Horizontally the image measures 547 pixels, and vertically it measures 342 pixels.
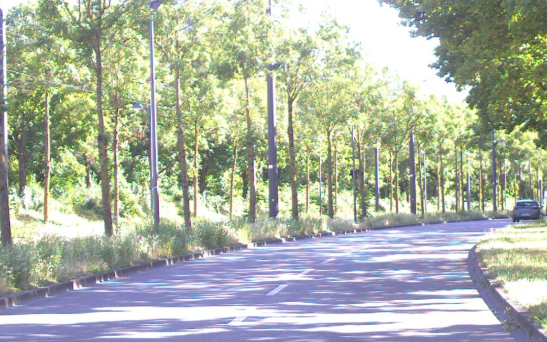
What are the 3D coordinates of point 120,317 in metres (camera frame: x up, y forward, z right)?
(-1.75, 21.59, -1.84)

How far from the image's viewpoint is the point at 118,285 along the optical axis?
96.8ft

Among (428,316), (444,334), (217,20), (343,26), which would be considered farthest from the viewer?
(343,26)

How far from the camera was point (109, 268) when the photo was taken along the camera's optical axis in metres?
31.4

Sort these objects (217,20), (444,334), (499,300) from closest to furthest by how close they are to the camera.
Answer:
(444,334) → (499,300) → (217,20)

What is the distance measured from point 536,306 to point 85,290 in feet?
29.2

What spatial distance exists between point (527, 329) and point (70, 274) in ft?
35.7

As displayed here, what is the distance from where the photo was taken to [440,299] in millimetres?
25345

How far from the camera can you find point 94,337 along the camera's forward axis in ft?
62.3

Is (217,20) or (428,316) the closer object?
(428,316)

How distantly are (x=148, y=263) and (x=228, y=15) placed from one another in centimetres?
1572

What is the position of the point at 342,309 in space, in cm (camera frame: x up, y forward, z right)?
(-180, 2346, 91)

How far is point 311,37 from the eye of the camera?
2316 inches

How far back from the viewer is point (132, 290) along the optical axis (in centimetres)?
2786

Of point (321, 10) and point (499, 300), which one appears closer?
point (499, 300)

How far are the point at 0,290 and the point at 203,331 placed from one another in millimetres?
4480

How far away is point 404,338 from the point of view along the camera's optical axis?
1868cm

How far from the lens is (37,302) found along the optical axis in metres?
25.0

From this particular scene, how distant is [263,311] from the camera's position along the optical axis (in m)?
22.7

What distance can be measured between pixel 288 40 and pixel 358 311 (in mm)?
35144

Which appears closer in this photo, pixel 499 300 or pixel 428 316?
pixel 428 316

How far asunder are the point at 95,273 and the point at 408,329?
1106cm

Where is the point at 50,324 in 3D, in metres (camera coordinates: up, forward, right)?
(-1.77, 20.80, -2.57)
